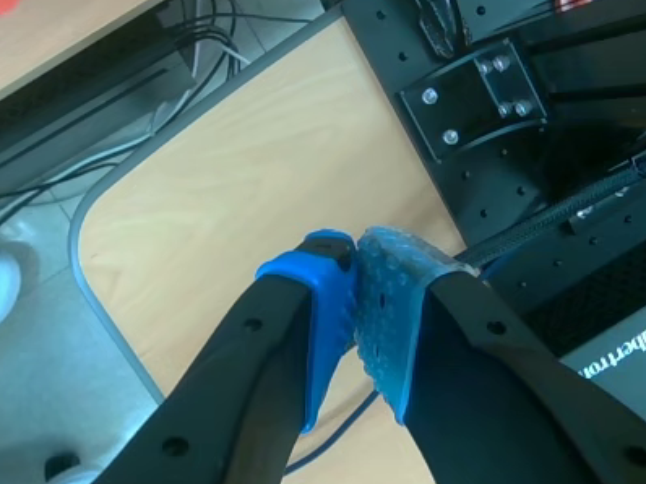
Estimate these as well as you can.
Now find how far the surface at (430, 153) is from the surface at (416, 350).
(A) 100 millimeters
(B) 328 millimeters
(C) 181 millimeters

(B) 328 millimeters

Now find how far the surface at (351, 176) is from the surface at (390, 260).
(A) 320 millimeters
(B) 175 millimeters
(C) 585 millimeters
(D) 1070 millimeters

(A) 320 millimeters

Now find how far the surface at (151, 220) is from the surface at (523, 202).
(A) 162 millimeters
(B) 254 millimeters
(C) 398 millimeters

(B) 254 millimeters

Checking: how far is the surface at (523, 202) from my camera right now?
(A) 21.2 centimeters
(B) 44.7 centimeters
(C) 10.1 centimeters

(B) 44.7 centimeters

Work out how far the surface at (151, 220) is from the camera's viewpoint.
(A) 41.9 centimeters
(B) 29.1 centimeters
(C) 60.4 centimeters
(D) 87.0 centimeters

(A) 41.9 centimeters

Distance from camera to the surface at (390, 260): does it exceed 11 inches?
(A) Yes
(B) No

(B) No

